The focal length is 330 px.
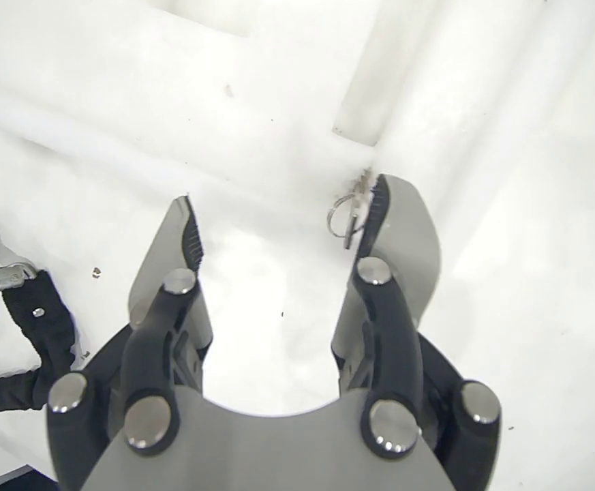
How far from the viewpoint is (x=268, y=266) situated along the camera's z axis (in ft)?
0.68

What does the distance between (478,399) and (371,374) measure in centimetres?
2.5

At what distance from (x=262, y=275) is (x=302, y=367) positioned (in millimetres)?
74

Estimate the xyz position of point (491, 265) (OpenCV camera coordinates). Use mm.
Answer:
(109, 11, 187)

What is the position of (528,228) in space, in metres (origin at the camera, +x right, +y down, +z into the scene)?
(0.124, -0.009, 0.175)

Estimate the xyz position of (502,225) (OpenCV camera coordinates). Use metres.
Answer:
(0.111, -0.011, 0.176)

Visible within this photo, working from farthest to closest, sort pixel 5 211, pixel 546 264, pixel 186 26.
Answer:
pixel 5 211 > pixel 546 264 > pixel 186 26

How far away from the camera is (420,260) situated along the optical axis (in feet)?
0.29

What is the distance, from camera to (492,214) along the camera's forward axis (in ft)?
0.57

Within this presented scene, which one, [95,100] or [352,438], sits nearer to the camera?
[352,438]

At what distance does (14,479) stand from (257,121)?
0.67 metres

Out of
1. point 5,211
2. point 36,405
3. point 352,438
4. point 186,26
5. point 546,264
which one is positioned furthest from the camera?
point 36,405

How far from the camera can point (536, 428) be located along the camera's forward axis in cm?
23.2

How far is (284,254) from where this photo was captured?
20.2 cm

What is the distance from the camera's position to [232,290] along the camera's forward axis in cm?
21.8

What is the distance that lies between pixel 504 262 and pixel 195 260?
16.9 cm

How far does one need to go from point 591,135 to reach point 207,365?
0.27m

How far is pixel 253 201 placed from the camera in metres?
0.15

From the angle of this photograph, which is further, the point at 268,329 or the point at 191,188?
the point at 268,329

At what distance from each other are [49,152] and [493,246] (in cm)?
27.6

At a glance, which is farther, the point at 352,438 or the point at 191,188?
the point at 191,188

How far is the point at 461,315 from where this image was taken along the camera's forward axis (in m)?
0.20

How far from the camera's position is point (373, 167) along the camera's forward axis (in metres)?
0.14
